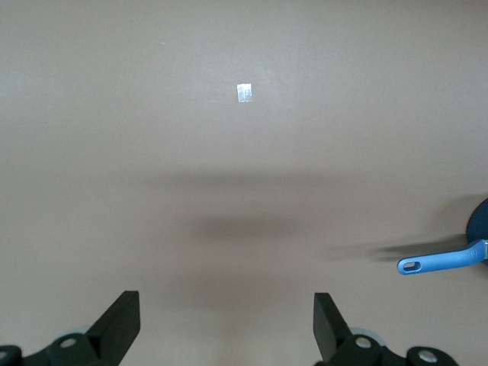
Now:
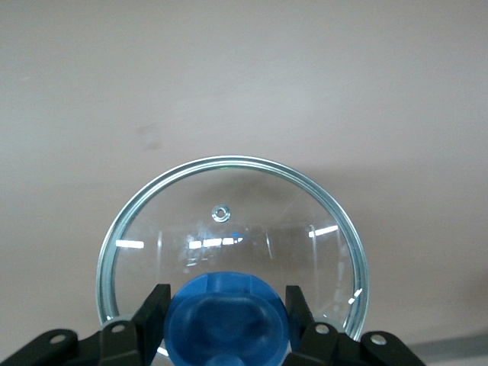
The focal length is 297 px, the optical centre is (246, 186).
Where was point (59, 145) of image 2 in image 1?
[181, 92]
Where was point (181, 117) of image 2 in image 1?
[271, 79]
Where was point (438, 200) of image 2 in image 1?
[432, 150]
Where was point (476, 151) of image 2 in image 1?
[459, 119]
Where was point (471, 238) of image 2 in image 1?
[449, 176]
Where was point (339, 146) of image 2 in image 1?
[373, 108]
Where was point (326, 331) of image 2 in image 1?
on the gripper
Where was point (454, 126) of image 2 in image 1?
[448, 101]
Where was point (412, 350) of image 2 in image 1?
[404, 249]
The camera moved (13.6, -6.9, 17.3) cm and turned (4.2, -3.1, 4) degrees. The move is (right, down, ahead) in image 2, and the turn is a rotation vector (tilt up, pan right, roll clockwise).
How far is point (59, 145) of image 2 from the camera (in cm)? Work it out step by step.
In image 1: (181, 92)
Lens distortion: small
Without the rotation = (181, 92) rotated by (-4.2, 3.1, -4) degrees = (193, 120)
Shift in x = 193 - 59 = 134 px
Pixels from centre = 193 - 246 = -53 px
Depth = (focal length * move right - pixels from centre * move ahead) / shift = (297 * 13.6 - (-53) * 17.3) / 134 = (4039.2 - (-916.9)) / 134 = 4956.1 / 134 = 37.0 cm
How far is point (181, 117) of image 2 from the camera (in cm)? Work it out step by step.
In image 1: (271, 79)
Lens distortion: small
Without the rotation = (271, 79) rotated by (-4.2, 3.1, -4) degrees = (280, 101)
Shift in x = 280 - 181 = 99 px
Pixels from centre = 280 - 246 = 34 px
Depth = (focal length * move right - pixels from centre * move ahead) / shift = (297 * 13.6 - 34 * 17.3) / 99 = (4039.2 - 588.2) / 99 = 3451 / 99 = 34.9 cm
